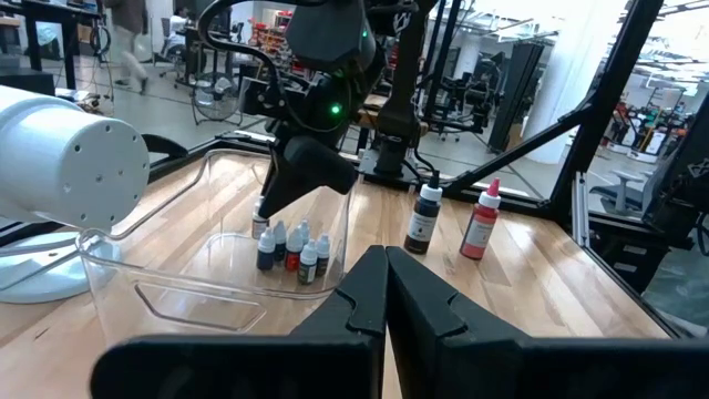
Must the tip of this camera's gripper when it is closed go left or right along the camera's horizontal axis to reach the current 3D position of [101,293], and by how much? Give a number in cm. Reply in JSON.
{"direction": "left", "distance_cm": 19.6}

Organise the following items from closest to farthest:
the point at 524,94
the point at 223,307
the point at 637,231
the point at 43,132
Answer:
the point at 43,132
the point at 223,307
the point at 637,231
the point at 524,94

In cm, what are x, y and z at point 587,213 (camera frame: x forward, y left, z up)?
(69.2, -44.8, -2.0)

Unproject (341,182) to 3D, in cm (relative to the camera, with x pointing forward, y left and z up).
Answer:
(31.3, 1.4, 1.8)

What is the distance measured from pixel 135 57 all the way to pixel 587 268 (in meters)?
4.526

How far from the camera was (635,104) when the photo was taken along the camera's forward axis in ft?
12.946

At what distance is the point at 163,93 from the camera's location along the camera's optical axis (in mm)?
3890

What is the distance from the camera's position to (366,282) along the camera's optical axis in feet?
0.257

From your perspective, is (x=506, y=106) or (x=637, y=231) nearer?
(x=637, y=231)

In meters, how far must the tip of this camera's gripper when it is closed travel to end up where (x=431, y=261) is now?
0.401

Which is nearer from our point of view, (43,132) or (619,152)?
(43,132)

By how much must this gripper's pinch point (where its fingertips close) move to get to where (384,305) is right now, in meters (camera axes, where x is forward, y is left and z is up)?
(-0.036, 0.005, -0.002)

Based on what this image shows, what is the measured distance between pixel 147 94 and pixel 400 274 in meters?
4.486

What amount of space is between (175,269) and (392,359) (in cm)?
24.0

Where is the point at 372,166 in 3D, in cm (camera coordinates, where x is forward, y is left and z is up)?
(76.4, -3.2, 7.7)

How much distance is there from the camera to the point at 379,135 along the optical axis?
0.731 m

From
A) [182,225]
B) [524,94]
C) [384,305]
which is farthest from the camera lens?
[524,94]

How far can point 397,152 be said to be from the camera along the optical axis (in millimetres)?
739

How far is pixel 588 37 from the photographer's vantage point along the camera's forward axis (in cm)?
365.0

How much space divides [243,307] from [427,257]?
265 millimetres

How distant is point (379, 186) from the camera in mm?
741

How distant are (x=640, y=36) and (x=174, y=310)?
0.811 meters

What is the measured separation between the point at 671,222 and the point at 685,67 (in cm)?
430.8

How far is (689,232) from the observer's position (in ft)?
2.457

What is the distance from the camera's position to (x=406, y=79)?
651mm

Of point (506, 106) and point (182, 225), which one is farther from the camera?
point (506, 106)

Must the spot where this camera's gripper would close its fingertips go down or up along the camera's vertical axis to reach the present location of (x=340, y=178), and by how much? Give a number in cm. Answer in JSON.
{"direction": "up", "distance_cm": 4.0}
